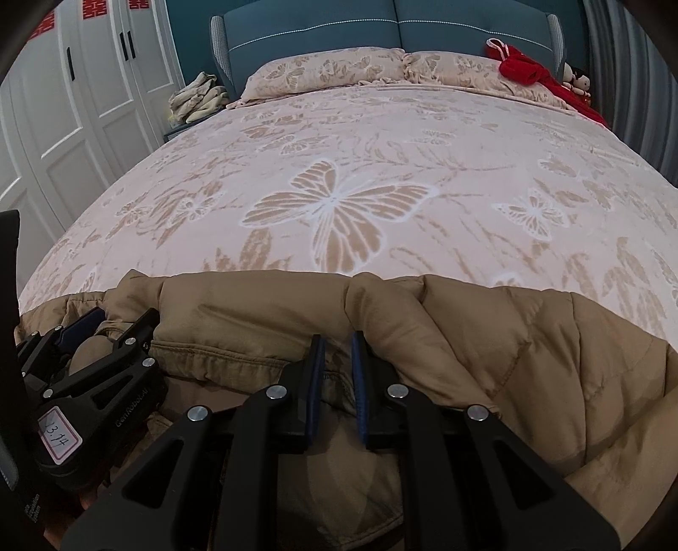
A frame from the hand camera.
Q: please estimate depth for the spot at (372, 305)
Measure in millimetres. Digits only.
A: 106
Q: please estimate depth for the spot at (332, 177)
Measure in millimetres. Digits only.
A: 230
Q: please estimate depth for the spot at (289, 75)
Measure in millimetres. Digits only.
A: 746
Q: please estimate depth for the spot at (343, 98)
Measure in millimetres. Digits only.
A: 560
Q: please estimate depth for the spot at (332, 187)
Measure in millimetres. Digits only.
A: 216
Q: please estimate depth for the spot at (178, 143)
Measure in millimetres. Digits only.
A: 570
